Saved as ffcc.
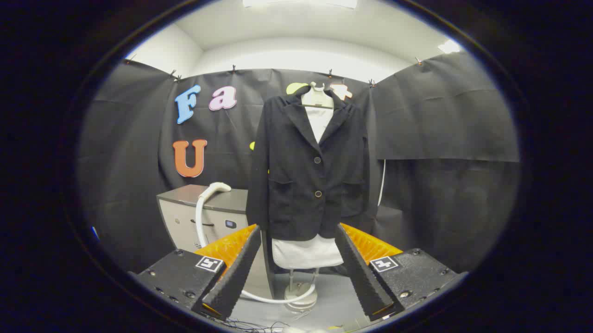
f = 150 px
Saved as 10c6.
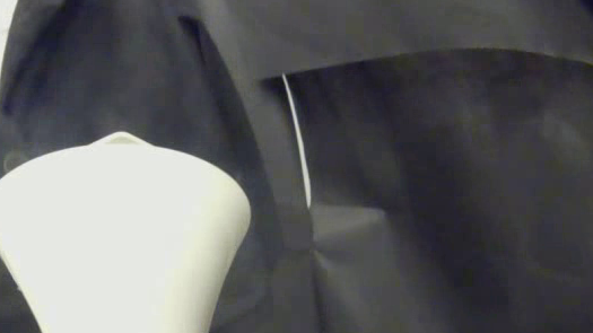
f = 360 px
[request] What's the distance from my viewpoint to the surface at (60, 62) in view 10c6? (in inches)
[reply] About 9.6in.
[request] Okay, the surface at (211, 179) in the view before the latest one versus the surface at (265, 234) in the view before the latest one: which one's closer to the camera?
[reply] The surface at (265, 234) in the view before the latest one.
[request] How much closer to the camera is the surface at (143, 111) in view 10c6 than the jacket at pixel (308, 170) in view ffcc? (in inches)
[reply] 8.1in.
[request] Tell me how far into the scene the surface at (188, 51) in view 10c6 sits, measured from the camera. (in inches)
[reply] About 12.9in.
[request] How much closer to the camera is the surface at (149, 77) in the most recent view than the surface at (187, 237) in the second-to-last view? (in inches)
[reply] 5.9in.
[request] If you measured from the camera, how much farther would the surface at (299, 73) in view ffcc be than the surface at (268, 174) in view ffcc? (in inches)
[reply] About 18.0in.
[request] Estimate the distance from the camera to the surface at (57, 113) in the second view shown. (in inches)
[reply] About 9.4in.
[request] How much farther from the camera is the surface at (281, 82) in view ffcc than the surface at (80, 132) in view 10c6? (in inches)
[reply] 26.5in.
